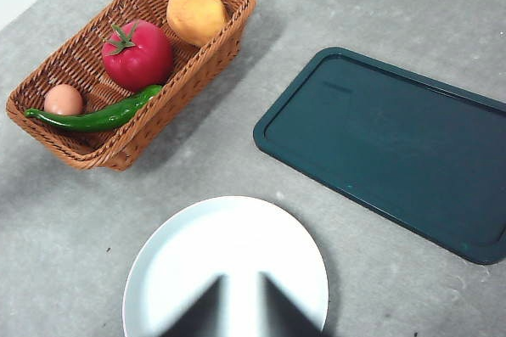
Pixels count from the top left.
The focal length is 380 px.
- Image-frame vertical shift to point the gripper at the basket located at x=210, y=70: Up.
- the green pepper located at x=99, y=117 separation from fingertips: 387 millimeters.
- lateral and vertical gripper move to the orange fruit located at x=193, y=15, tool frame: Left: 56 millimeters, up: 103 millimeters.
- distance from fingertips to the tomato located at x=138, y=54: 382 millimeters.
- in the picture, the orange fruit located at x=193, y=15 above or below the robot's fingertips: Above.
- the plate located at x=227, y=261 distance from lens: 363 millimeters.
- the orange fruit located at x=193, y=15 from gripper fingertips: 412 millimeters.
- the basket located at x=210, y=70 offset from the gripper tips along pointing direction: 383 millimeters.
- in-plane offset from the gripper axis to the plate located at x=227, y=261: Left: 14 millimeters, down: 121 millimeters.
